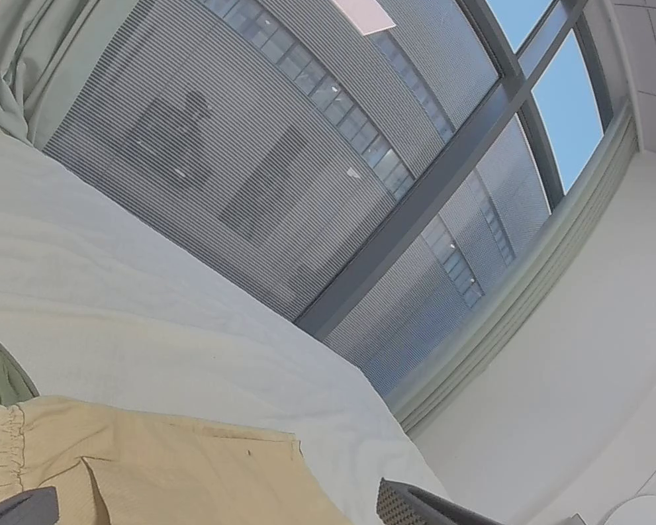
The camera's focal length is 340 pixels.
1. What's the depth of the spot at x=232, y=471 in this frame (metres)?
0.325 m
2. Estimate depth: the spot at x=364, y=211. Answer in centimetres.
158.2 cm
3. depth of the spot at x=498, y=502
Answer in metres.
1.736 m
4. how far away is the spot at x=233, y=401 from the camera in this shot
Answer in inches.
18.8 in
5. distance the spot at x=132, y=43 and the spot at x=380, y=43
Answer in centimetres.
91.3 cm
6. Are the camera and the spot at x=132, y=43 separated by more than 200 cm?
no
